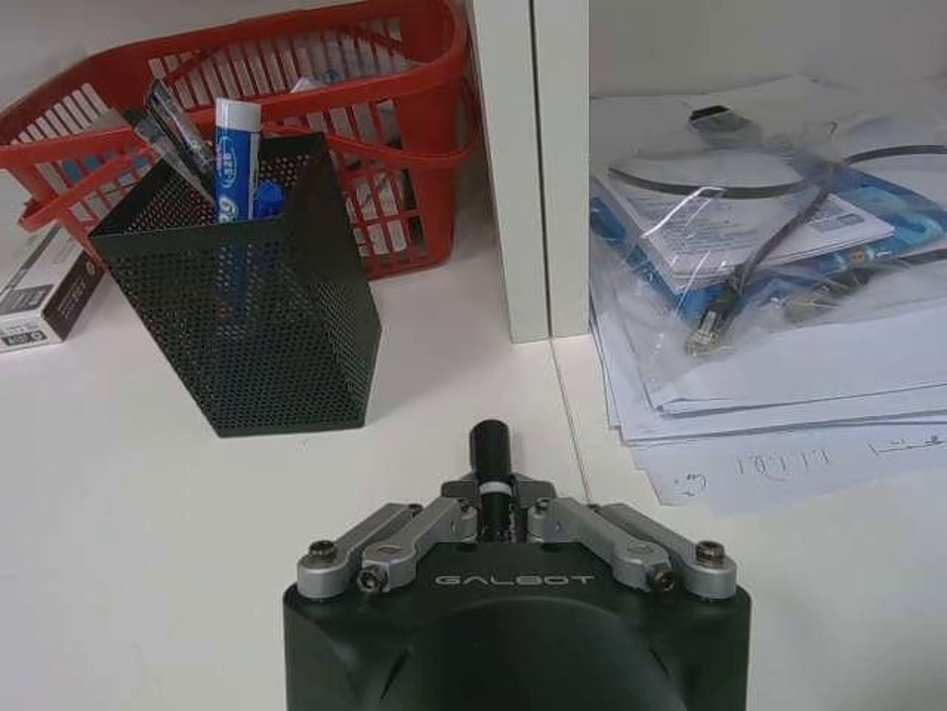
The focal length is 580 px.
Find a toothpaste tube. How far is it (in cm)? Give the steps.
Location: (234, 132)
Edges: (215, 160), (258, 161)
Size in pixels = √((258 − 215)² + (161 − 160)²) = 43 px
Actual size ≈ 1.6 cm
Distance = focal length × actual size / size in pixels = 580 × 1.6 / 43 = 21.6 cm
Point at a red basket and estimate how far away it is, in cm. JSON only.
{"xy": [376, 89], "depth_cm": 25.7}
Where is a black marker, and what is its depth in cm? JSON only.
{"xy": [490, 454], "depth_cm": 21.2}
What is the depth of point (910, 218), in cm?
27.6
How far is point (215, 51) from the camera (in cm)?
38.9
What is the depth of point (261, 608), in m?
0.208
